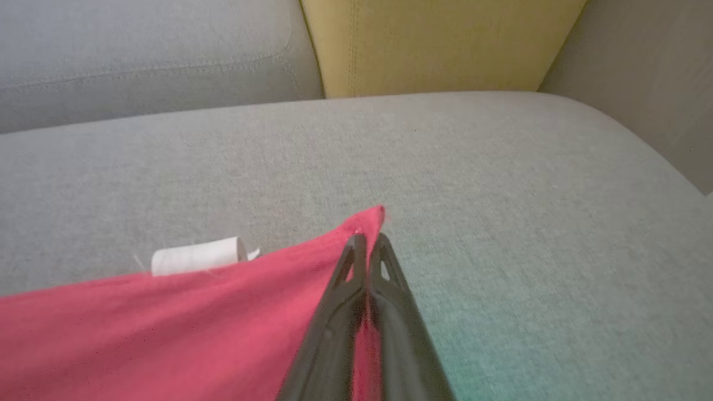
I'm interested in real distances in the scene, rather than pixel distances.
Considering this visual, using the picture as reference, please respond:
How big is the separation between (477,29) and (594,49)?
0.16 metres

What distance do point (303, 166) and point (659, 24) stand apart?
15.68 inches

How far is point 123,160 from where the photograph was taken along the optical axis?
19.9cm

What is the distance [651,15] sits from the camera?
0.30 m

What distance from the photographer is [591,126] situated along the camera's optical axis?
0.27 metres

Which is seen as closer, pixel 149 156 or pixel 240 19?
pixel 149 156

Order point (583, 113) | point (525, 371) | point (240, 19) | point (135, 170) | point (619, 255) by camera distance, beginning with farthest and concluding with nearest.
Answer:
point (240, 19) → point (583, 113) → point (135, 170) → point (619, 255) → point (525, 371)

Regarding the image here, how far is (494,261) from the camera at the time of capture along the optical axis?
15.9 centimetres

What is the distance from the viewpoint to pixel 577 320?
141 millimetres

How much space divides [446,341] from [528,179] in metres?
0.14

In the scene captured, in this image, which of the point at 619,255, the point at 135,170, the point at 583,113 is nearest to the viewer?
the point at 619,255

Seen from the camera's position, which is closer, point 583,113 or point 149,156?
point 149,156

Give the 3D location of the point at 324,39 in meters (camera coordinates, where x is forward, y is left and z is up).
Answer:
(0.397, 0.041, 0.206)

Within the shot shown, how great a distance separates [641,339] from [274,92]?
423mm

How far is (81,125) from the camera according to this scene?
239 mm

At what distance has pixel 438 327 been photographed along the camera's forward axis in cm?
13.4

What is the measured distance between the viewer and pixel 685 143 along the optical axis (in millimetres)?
297

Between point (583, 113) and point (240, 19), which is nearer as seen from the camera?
point (583, 113)

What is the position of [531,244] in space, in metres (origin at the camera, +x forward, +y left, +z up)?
(0.169, -0.101, -0.025)

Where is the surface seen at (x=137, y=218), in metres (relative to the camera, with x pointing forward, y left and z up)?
(0.163, 0.119, -0.010)

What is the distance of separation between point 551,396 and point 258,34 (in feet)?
1.52

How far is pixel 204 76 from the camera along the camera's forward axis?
1.212 feet

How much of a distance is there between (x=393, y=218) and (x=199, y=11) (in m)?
0.41
